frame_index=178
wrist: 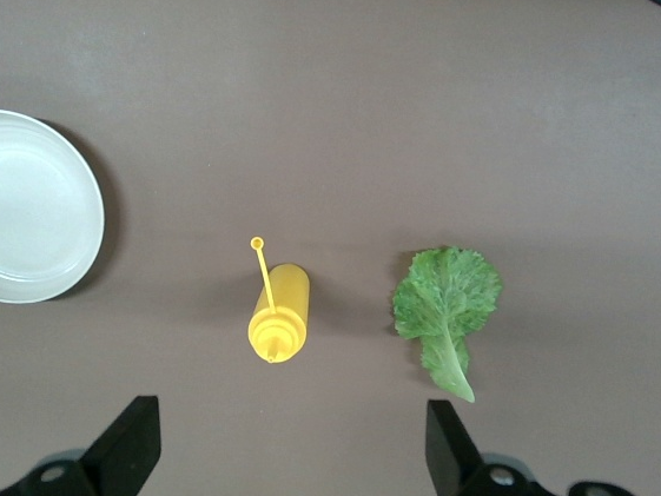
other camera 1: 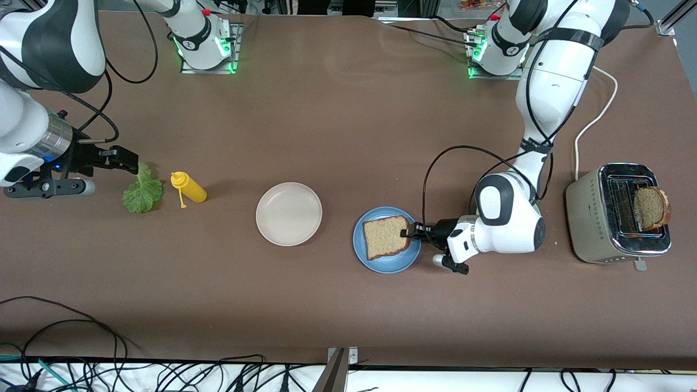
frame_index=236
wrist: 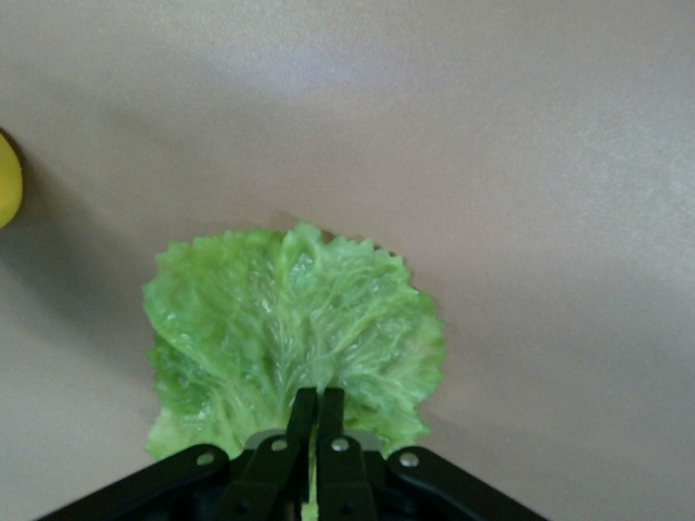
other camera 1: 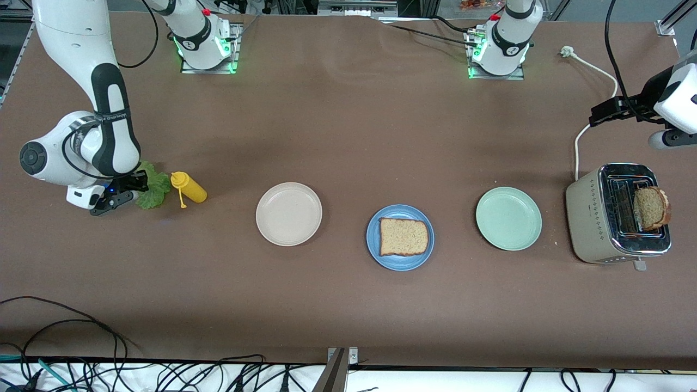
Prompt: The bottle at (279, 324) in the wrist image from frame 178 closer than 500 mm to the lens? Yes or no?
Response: Yes

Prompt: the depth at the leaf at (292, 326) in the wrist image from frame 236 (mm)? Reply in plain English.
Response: The leaf at (292, 326) in the wrist image from frame 236 is at a depth of 152 mm.

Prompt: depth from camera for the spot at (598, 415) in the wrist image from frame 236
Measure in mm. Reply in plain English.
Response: The depth of the spot at (598, 415) in the wrist image from frame 236 is 157 mm.

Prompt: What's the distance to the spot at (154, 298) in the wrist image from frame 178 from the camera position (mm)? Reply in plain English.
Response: The camera sees the spot at (154, 298) in the wrist image from frame 178 at a depth of 509 mm.

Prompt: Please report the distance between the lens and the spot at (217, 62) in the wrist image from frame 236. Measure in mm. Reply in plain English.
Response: From where the picture was taken, the spot at (217, 62) in the wrist image from frame 236 is about 144 mm away.

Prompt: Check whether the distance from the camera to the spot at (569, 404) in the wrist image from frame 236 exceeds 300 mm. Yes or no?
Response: No

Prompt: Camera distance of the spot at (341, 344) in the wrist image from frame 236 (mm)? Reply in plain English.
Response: The range from the camera to the spot at (341, 344) in the wrist image from frame 236 is 150 mm.

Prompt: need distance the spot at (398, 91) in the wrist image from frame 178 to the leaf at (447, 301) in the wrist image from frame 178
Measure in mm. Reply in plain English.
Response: The vector from the spot at (398, 91) in the wrist image from frame 178 to the leaf at (447, 301) in the wrist image from frame 178 has a length of 228 mm.

